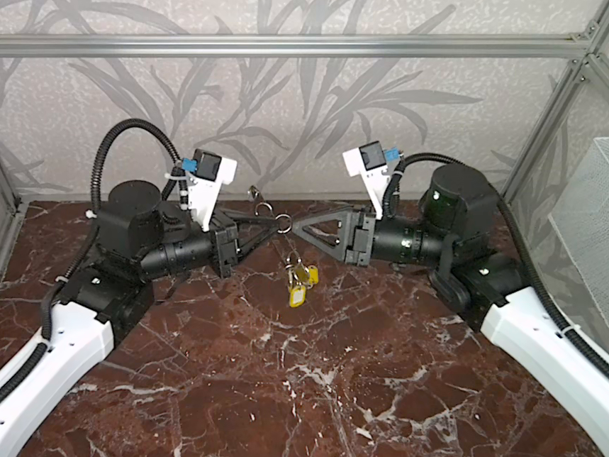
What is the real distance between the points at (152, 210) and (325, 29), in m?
0.61
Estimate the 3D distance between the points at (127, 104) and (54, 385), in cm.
73.3
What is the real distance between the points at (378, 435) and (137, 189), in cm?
60.4
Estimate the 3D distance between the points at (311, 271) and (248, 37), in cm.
48.2
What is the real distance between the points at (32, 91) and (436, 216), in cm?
84.9
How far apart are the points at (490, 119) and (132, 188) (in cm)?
89.4
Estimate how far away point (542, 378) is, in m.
0.51
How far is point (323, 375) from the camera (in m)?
0.95
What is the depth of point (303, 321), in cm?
102.6
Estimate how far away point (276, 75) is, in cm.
104.7
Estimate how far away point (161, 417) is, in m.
0.90
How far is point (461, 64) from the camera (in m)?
1.03
